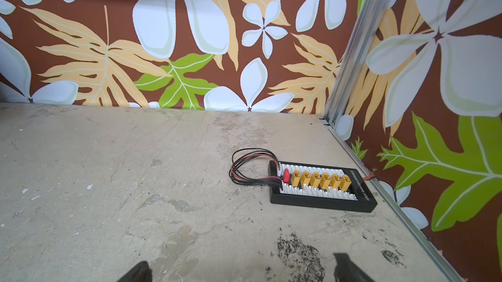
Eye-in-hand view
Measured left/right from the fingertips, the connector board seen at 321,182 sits 4.4 inches right.
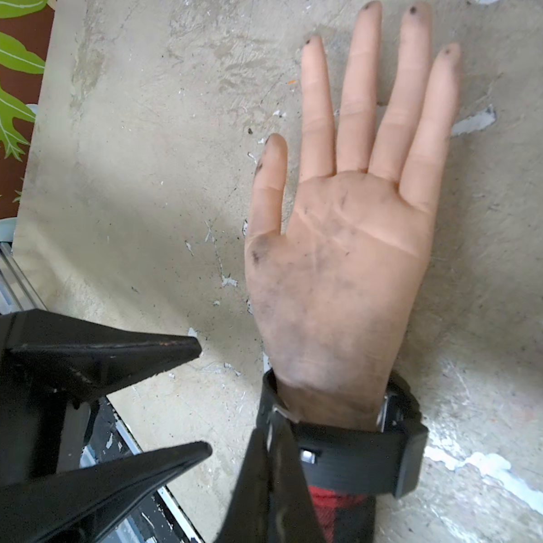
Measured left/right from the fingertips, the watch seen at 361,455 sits 1.4 inches right.
